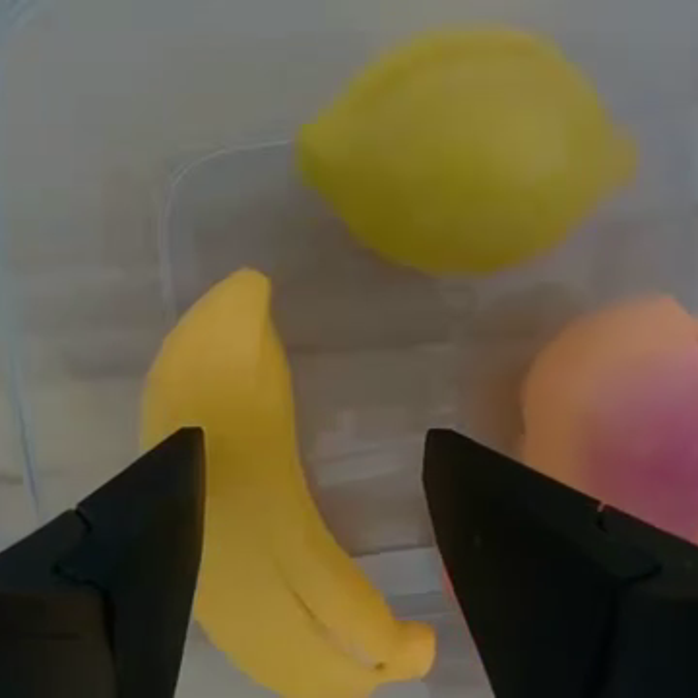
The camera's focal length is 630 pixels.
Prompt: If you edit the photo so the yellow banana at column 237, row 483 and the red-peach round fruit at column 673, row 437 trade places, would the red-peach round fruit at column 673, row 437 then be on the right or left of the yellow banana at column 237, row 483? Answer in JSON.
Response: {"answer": "left"}

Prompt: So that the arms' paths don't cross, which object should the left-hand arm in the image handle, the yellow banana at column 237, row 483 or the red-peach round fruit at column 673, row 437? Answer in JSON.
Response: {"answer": "the yellow banana"}

